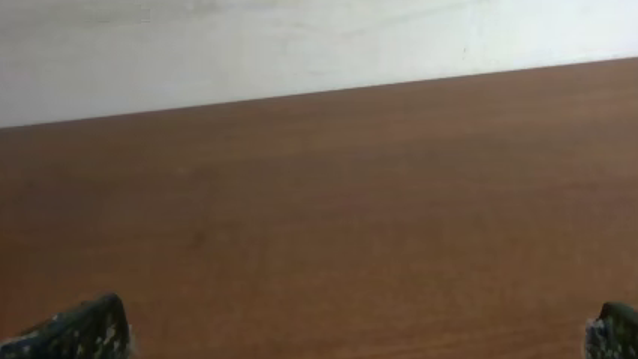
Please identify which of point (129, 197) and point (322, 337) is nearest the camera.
point (322, 337)
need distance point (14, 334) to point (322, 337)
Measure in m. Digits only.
0.210
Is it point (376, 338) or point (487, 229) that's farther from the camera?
point (487, 229)
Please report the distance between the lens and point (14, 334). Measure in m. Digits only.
0.352
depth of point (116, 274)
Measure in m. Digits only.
0.387
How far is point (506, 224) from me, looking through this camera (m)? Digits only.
0.358
